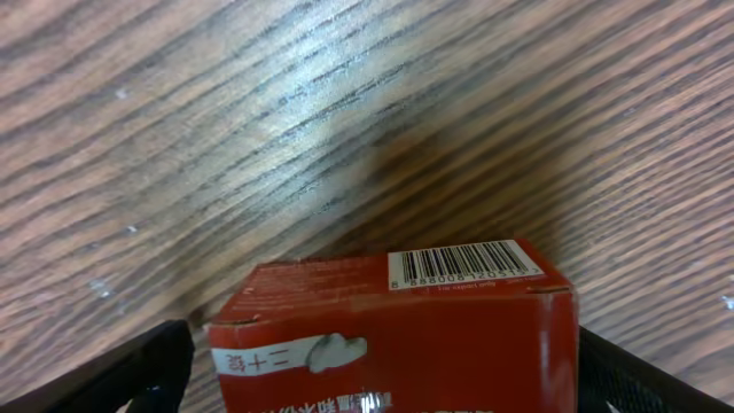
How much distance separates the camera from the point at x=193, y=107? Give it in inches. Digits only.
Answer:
3.6
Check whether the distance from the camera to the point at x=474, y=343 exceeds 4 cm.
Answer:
Yes.
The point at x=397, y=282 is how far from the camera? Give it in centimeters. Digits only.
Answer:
7.9
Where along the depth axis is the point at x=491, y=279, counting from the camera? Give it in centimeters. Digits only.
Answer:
7.5
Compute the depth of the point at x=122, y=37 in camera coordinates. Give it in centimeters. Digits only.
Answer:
8.9
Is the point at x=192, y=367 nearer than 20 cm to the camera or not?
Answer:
Yes.
